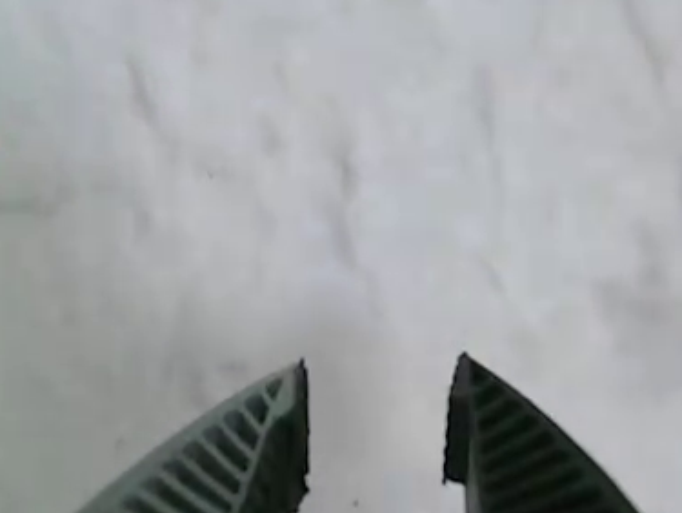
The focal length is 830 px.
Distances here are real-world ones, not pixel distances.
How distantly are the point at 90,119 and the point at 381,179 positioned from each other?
63 millimetres

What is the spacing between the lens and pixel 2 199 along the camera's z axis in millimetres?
174

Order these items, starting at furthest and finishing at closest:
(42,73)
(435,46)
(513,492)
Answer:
(42,73)
(435,46)
(513,492)

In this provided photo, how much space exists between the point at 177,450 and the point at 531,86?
0.087 meters

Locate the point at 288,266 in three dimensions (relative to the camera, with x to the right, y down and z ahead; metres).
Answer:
(-0.010, 0.002, 0.158)

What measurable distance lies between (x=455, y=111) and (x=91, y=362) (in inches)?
3.45

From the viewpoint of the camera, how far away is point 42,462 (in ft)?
0.558

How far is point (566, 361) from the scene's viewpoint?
0.145m

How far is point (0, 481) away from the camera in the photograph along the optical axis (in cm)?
17.2

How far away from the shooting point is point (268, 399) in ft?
0.388

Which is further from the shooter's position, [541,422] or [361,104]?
[361,104]

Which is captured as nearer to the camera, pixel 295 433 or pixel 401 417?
pixel 295 433

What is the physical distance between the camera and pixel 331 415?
15.5 centimetres

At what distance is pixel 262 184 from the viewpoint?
6.29 inches

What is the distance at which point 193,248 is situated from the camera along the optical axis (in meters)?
0.163

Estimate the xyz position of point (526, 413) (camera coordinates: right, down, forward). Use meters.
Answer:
(0.026, 0.022, 0.116)

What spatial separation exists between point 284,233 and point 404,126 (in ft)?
0.100

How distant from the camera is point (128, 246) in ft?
0.546

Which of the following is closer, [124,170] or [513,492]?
[513,492]

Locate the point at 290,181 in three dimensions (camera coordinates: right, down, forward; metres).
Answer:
(-0.010, -0.015, 0.158)

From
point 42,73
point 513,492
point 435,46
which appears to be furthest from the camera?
point 42,73

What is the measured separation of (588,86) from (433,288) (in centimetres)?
4.5

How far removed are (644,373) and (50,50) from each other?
13.2 cm
